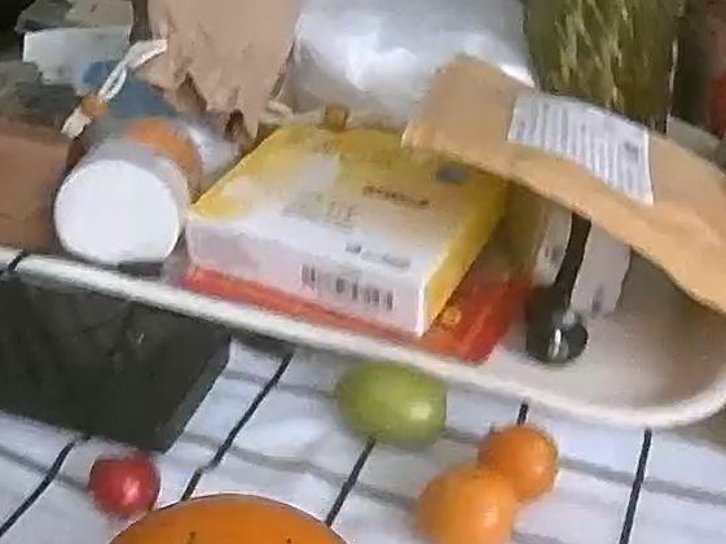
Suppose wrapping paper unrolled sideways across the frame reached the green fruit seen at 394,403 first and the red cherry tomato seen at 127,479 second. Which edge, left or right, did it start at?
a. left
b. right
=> b. right
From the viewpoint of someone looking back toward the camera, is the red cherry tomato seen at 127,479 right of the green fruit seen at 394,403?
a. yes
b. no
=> a. yes
